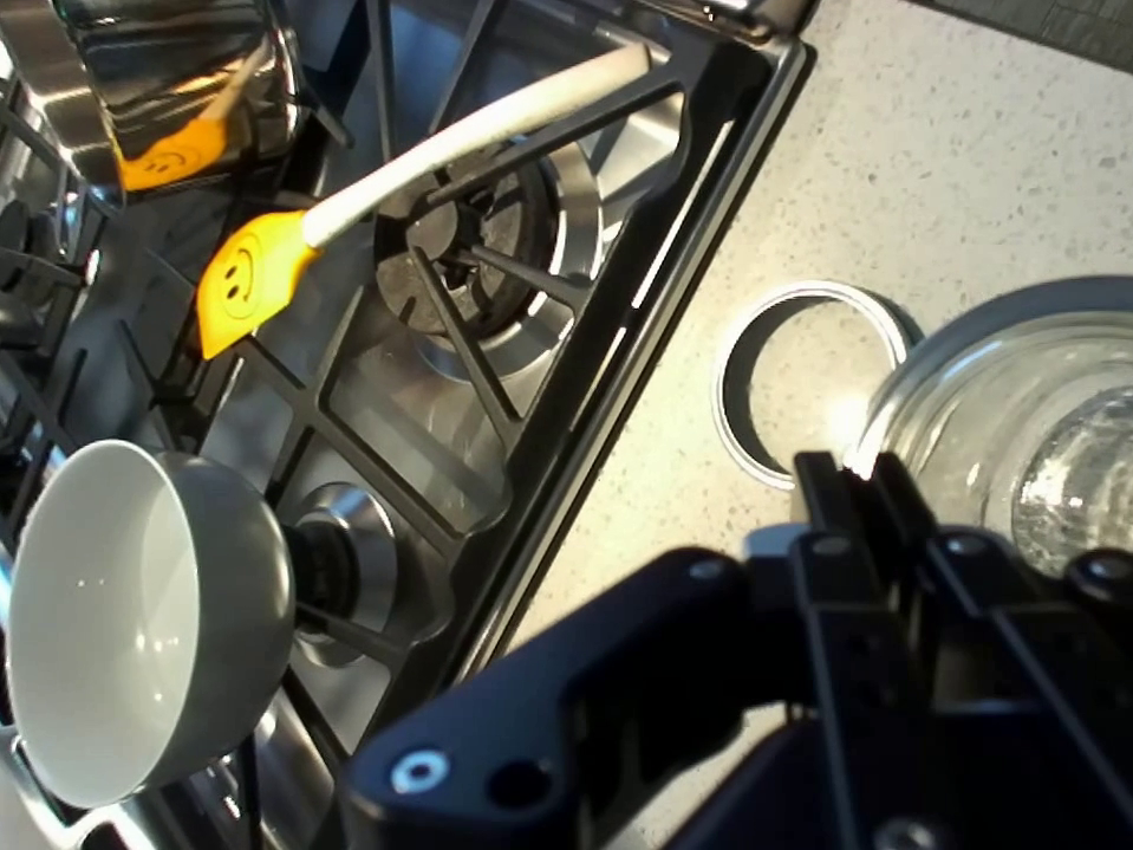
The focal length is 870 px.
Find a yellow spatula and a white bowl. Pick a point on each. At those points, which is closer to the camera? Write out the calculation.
Yellow spatula: pixel (256, 284), depth ≈ 48.5 cm
White bowl: pixel (251, 590), depth ≈ 42.1 cm
Comparison: 42.1 < 48.5
Answer: white bowl
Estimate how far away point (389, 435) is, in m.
0.537
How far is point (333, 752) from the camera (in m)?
0.434
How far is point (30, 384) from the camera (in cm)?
63.9
